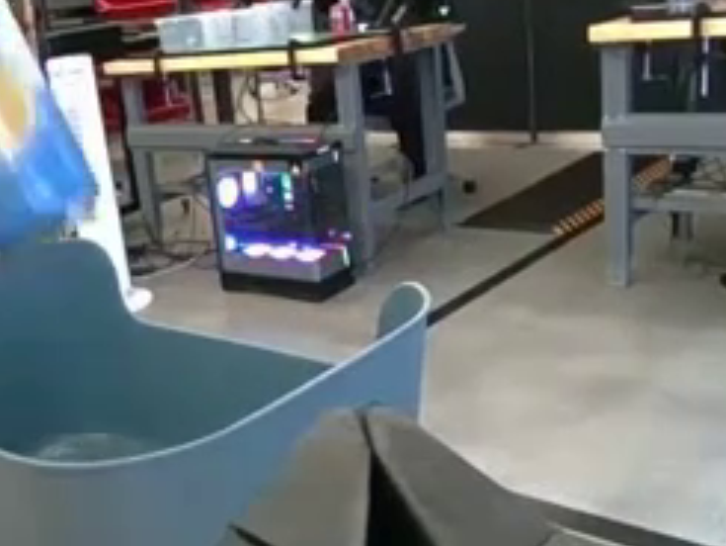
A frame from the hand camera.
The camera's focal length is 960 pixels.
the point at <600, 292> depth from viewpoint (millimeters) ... 3102
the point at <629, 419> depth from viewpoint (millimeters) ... 2269
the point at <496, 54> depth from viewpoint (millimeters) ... 4646
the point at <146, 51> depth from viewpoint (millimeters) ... 3535
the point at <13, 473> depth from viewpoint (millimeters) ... 273
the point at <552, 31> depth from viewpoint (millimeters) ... 4495
